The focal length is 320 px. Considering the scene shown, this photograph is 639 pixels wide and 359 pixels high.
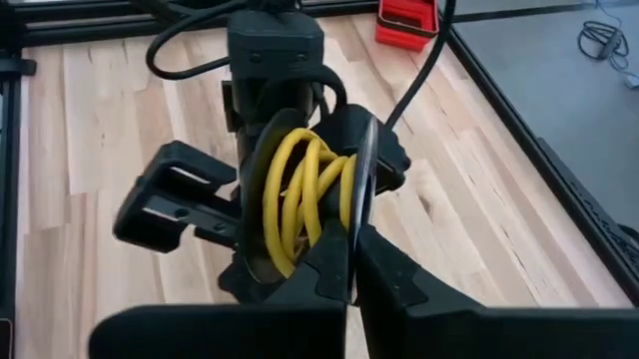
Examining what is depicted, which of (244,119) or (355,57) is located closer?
(244,119)

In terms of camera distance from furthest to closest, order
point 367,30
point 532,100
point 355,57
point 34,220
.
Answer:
point 532,100 → point 367,30 → point 355,57 → point 34,220

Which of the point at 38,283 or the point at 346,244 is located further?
the point at 38,283

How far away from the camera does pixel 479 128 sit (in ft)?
1.824

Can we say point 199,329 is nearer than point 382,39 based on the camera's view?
Yes

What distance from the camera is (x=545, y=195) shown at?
51.2cm

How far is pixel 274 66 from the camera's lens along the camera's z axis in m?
0.197

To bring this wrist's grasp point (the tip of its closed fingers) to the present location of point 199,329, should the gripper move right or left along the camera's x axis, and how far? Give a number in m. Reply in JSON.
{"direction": "left", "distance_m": 0.024}

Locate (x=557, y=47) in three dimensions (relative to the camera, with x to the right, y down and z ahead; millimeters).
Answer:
(1502, -850, 2034)

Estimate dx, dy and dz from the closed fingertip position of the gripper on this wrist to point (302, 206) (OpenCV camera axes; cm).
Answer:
(-1.7, -0.9, 0.8)

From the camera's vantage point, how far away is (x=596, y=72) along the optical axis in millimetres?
1976

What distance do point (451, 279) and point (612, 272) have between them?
0.252 m

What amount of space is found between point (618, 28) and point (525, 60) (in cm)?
89.9

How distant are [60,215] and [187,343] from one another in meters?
0.459

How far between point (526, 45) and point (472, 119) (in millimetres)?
1907

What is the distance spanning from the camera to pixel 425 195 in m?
0.477

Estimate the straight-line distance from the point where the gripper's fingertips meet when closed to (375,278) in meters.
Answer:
0.034

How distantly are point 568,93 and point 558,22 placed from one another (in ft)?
2.183

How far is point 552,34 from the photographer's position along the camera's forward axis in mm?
2088

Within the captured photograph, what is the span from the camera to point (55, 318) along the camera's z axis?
1.104 ft

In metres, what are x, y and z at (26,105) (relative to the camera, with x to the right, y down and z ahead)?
(-0.408, -0.105, 0.445)

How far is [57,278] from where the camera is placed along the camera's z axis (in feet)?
1.161

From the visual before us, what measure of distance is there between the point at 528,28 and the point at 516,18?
0.103 metres

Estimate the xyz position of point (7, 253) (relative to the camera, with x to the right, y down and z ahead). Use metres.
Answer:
(-0.349, 0.081, 0.358)

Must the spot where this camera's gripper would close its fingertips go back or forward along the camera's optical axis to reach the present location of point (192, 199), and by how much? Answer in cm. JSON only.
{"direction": "forward", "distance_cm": 4.7}

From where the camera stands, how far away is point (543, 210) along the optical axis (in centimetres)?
49.8

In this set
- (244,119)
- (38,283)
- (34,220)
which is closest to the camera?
(244,119)
